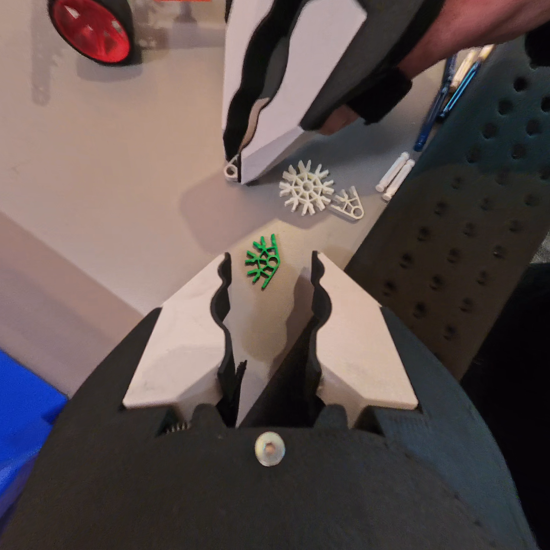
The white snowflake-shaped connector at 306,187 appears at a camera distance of 17.9 centimetres.
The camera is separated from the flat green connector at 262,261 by 16.9 centimetres.
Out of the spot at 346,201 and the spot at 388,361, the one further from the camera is the spot at 346,201.
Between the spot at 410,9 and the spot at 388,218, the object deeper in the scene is the spot at 388,218.
